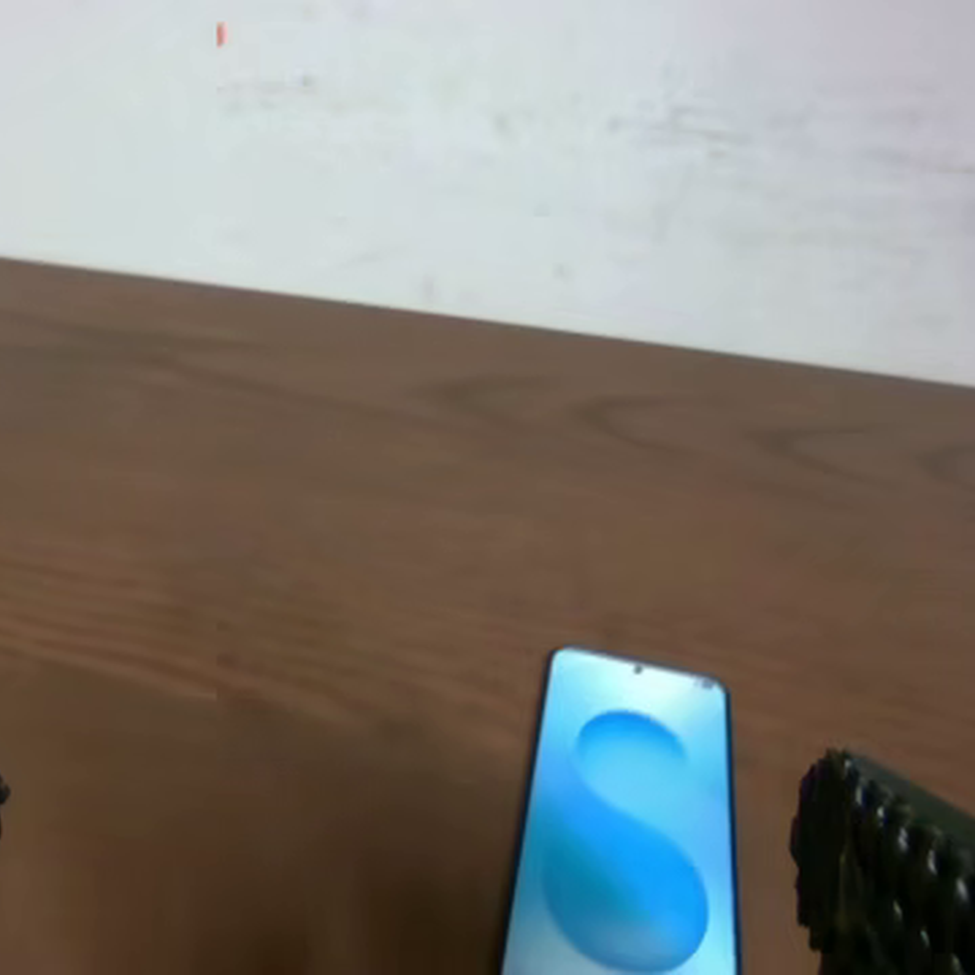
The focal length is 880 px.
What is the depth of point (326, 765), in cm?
33.1
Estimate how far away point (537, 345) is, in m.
0.594
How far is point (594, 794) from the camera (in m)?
0.319
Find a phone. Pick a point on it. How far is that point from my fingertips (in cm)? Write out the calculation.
Where the fingertips would meet: at (387, 800), depth ~ 9.5 cm
Phone: at (621, 889), depth ~ 29.2 cm
Ahead = object depth - fingertip depth = 29.2 - 9.5 = 19.7 cm
Right of the fingertips ~ 7.6 cm
Down from the fingertips ~ 10.0 cm
Total distance = sqrt(ahead**2 + right**2 + down**2) = sqrt(19.7**2 + 7.6**2 + 10.0**2) = 23.4 cm
